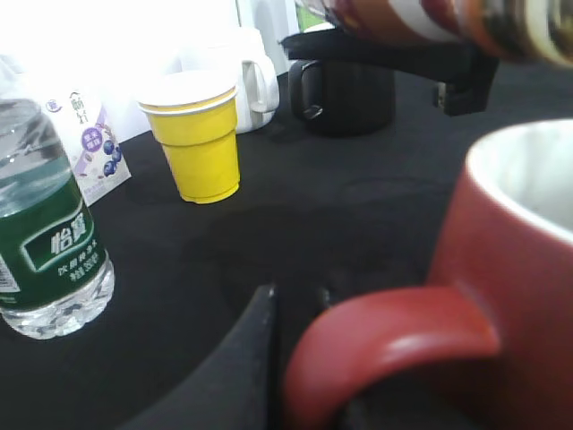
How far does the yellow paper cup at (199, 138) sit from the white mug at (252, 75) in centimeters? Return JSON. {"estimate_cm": 14.2}
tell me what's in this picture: a dark tabletop with a red mug up close, a water bottle with a green label, a yellow cup, a small printed carton, and white and black mugs further back.
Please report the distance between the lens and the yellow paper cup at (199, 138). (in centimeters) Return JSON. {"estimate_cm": 30.1}
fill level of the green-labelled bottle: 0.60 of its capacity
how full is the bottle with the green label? it's filled to 0.60 of its capacity.
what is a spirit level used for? it's used to check whether a surface is perfectly horizontal or vertical.
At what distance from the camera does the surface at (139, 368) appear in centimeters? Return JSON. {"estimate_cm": 20.7}
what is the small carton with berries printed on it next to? it's next to the clear bottle with the green label.
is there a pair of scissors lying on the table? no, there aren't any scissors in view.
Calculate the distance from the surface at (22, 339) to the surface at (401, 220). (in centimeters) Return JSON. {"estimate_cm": 22.5}
